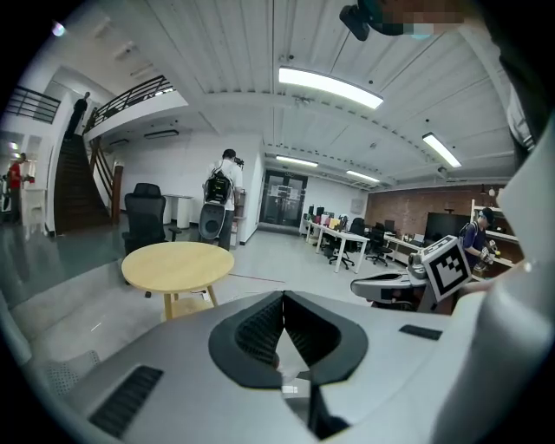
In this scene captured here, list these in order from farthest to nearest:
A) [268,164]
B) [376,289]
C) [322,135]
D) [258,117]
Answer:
[268,164]
[322,135]
[258,117]
[376,289]

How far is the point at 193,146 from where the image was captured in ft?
8.97

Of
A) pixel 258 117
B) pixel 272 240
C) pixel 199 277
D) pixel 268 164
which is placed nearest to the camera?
pixel 199 277

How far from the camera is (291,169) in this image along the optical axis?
4.65 metres

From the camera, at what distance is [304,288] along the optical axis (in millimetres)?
1711

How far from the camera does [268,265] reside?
2265 millimetres

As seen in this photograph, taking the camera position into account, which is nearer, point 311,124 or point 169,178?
point 311,124

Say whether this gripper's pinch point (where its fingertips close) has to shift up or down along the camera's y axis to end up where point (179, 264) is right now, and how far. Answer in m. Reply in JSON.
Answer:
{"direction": "down", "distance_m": 0.142}

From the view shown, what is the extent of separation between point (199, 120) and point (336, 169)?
4407 millimetres

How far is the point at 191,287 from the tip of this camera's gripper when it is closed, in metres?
0.48

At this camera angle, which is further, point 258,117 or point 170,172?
point 170,172

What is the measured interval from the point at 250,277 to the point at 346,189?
15.848 feet

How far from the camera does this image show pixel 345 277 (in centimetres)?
214.0

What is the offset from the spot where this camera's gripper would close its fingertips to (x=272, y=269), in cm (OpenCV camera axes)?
(-12.9, 71.2, 204.3)

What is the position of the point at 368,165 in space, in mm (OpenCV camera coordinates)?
(2726, -1814, 3359)

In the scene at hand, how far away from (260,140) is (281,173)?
199.8 centimetres

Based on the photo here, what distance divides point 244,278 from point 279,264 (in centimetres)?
85.3

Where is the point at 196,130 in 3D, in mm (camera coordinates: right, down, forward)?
(-2208, -2489, 2679)

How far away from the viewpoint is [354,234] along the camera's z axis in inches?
102.61

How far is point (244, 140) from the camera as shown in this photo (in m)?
2.82

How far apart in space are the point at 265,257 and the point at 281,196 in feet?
9.73

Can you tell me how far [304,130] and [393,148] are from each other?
80.52 inches

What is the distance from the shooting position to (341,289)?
176.4cm

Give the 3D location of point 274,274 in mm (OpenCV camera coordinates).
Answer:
(-85, 794, 1989)

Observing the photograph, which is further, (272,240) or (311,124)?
(272,240)

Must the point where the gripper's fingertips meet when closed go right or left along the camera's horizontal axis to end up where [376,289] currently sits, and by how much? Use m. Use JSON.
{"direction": "right", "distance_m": 0.148}

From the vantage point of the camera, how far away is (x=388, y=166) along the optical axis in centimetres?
298.2
